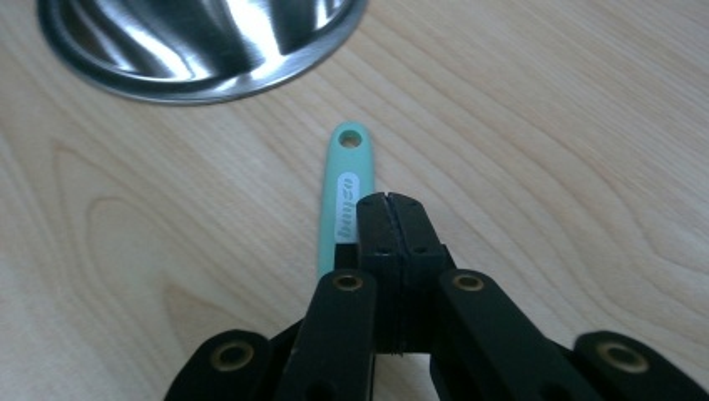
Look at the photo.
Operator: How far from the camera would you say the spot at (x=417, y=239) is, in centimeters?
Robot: 7.9 cm.
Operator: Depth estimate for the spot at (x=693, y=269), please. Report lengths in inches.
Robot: 4.6 in.
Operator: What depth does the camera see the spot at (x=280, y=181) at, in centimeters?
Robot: 12.7 cm.
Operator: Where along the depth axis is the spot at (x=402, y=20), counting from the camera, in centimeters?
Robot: 15.8 cm.
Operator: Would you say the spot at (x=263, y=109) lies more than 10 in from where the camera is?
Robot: No.
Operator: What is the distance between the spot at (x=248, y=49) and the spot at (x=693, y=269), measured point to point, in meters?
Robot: 0.174 m.
